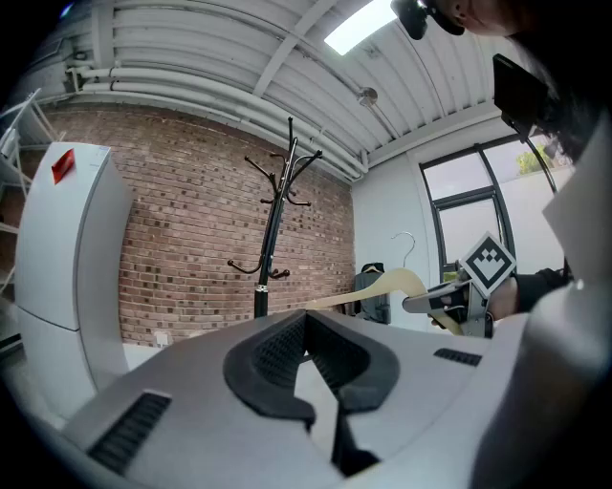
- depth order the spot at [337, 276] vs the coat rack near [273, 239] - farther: the spot at [337, 276]
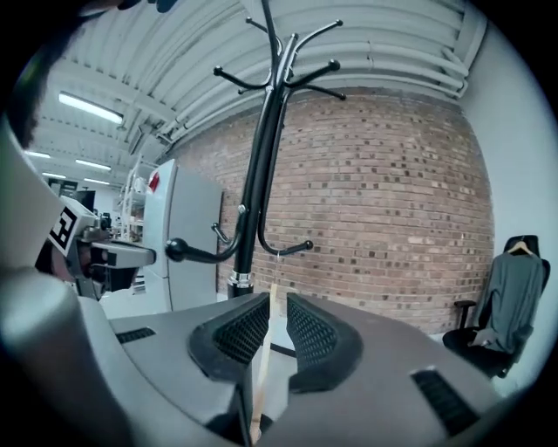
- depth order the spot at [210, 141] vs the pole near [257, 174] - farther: the spot at [210, 141]
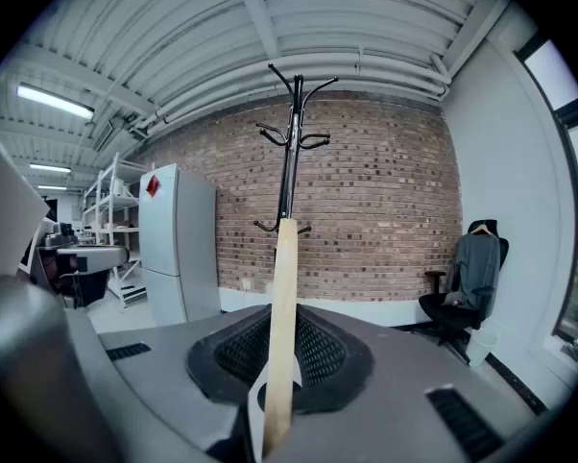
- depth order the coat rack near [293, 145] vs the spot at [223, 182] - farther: the spot at [223, 182]
